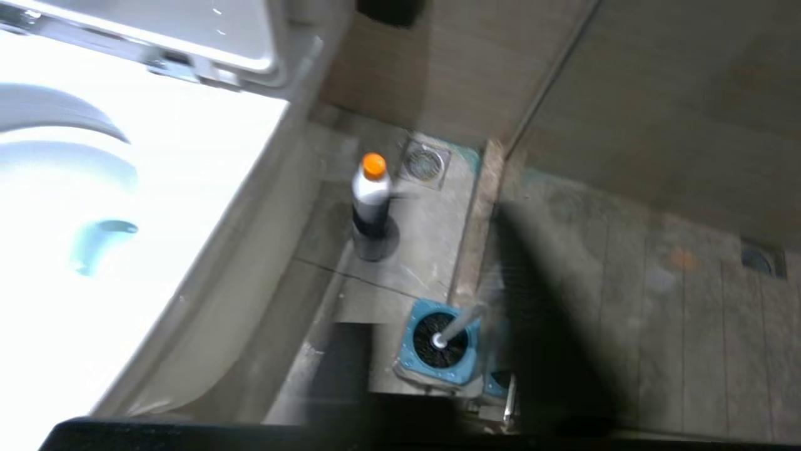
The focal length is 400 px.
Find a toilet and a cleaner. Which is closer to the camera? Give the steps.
Toilet: at (159, 161), depth ≈ 35.7 cm
Cleaner: at (371, 179), depth ≈ 54.3 cm
Depths: 35.7 < 54.3
Closer to the camera: toilet
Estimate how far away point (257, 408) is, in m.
0.64
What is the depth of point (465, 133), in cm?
82.3
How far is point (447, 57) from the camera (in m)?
0.67
